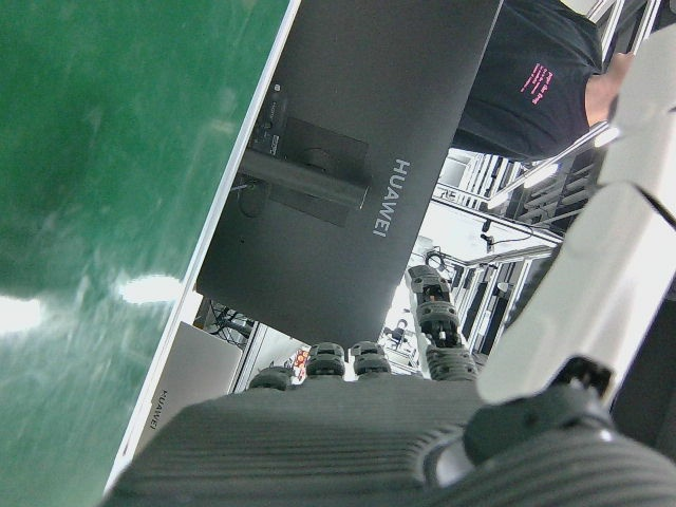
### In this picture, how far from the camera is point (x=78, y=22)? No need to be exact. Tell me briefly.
About 0.13 meters from the camera.

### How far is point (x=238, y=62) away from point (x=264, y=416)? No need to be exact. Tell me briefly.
Around 0.20 meters, point to point.

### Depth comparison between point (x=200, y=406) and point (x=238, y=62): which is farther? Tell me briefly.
Point (x=238, y=62) is farther.

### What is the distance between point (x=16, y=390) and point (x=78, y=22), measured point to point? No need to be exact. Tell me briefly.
About 0.12 meters.

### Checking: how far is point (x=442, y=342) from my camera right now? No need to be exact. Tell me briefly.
0.19 meters from the camera.

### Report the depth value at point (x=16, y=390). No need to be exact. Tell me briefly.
Somewhere near 0.16 meters.

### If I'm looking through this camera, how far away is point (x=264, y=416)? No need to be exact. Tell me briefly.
It's 0.09 meters away.

